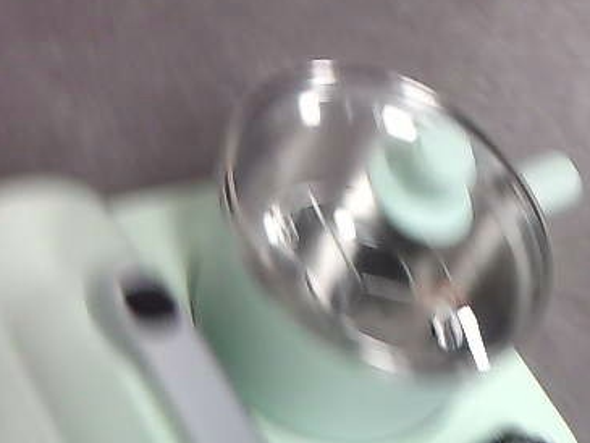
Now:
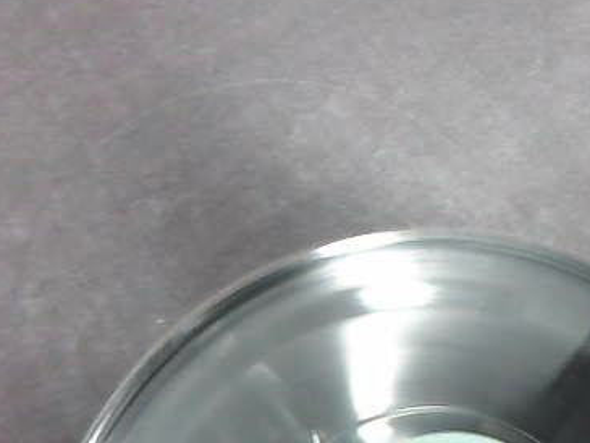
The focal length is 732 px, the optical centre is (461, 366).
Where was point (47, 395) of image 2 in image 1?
[69, 169]
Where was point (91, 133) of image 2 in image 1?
[120, 25]
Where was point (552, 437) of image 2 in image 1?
hidden
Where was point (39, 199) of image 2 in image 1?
[77, 51]
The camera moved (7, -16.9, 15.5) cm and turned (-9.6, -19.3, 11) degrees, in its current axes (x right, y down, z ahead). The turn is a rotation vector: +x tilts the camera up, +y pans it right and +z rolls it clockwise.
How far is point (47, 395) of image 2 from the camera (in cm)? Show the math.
In image 1: (69, 169)
Lens distortion: small
With the camera's turn undone = (69, 169) rotated by (9.6, 19.3, -11) degrees = (296, 115)
Parallax in y = 115 − 395 = -280 px
Pixels from centre = 115 − 366 = -251 px
Depth = (focal length × move down − pixels from centre × move ahead) / parallax = (732 × (-16.9) − (-251) × 15.5) / (-280) = (-12370.8 − (-3890.5)) / (-280) = -8480.3 / (-280) = 30.3 cm
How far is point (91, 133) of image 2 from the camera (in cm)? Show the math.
In image 1: (120, 25)
Lens distortion: small
With the camera's turn undone = (120, 25) rotated by (9.6, 19.3, -11) degrees = (304, -41)
Parallax in x = 304 − 91 = 213 px
Pixels from centre = 304 − 461 = -157 px
Depth = (focal length × move right − pixels from centre × move ahead) / parallax = (732 × 7 − (-157) × 15.5) / 213 = (5124 − (-2433.5)) / 213 = 7557.5 / 213 = 35.5 cm
